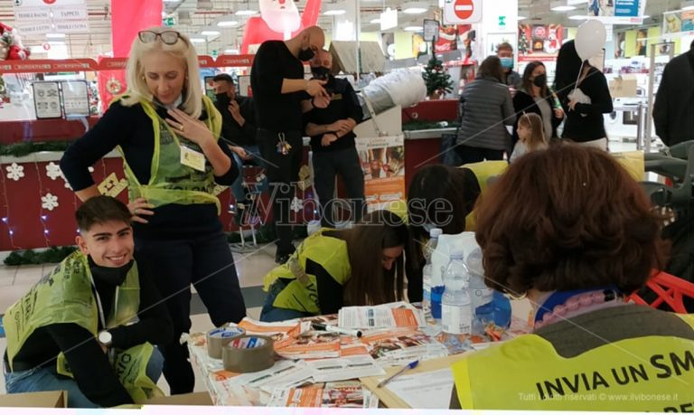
length (the pen on table at (336, 329))	0.15 m
real length of the eyeglasses	0.14 m
depth reading for the eyeglasses	3.09 m
the plastic water bottle at (479, 294) measured length	0.24 m
distance the eyeglasses at (164, 35) to the cardboard box at (183, 400)	1.17 m
